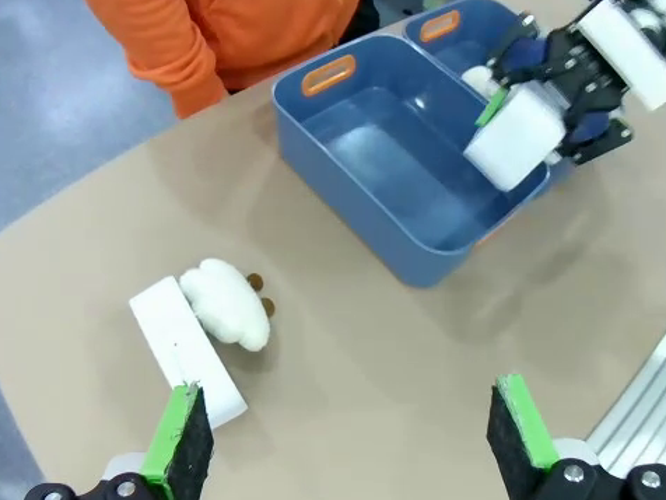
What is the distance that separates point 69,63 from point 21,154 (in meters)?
0.508

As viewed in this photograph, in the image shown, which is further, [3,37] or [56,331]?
[3,37]

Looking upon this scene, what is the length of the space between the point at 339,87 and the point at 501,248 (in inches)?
11.12

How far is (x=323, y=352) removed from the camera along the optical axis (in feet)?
1.617

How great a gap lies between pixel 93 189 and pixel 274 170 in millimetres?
222

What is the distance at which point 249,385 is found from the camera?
0.470 metres

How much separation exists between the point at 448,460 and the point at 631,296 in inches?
12.38

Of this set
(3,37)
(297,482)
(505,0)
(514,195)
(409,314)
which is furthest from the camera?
(3,37)

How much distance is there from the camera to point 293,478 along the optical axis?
431 mm

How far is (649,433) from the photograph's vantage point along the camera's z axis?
24.21 inches

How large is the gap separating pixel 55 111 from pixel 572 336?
1928mm

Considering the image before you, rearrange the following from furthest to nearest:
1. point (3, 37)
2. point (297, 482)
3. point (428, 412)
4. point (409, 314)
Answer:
1. point (3, 37)
2. point (409, 314)
3. point (428, 412)
4. point (297, 482)

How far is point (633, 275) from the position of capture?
1.860 ft

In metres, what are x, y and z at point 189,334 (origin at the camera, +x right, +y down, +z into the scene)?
(-0.122, 0.071, 0.418)

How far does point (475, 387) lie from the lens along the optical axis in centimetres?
48.6

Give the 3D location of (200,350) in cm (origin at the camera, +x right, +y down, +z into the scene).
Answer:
(-11.1, 8.4, 41.2)

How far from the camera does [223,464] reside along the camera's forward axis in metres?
0.431

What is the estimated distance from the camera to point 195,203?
56.3cm

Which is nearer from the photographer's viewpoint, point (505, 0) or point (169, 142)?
point (169, 142)

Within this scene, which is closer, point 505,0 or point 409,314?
point 409,314

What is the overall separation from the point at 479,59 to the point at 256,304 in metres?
0.515

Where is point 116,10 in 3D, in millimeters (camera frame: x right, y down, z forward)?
(-244, -268, 492)

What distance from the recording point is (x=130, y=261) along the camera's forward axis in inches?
20.54
